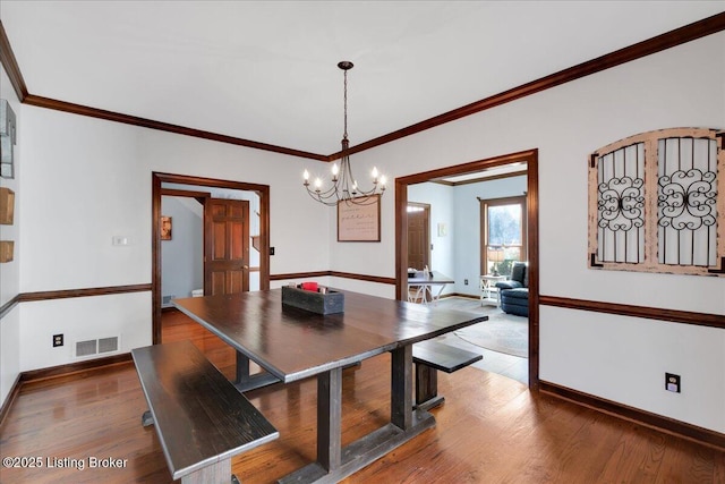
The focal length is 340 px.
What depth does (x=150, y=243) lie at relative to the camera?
3516 mm

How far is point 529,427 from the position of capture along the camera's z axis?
2.23m

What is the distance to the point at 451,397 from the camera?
267 centimetres

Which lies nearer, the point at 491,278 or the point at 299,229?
the point at 299,229

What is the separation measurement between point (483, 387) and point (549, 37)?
8.59 ft

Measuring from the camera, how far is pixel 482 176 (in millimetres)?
6844

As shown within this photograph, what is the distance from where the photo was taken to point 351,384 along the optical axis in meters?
2.89

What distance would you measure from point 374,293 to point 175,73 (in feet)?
10.0

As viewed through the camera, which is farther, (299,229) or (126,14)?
(299,229)

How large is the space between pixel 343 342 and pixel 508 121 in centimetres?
242

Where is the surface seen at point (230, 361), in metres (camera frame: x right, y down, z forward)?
(-1.33, 1.20, 3.40)

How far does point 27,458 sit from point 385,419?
2.10m

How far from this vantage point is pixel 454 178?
7113 millimetres

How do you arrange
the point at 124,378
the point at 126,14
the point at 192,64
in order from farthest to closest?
1. the point at 124,378
2. the point at 192,64
3. the point at 126,14

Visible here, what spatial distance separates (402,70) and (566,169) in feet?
4.79

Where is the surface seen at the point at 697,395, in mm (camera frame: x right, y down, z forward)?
(2028, 926, 2043)

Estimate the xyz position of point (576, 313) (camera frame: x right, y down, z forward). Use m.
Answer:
(1.61, 0.54, 2.54)

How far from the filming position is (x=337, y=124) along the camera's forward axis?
3650 mm

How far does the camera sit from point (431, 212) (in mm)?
7066

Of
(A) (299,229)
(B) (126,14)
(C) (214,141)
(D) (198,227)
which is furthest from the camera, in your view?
(D) (198,227)

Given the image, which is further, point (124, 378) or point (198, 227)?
point (198, 227)

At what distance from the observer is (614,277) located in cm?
237

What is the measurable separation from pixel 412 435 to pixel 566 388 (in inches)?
52.8
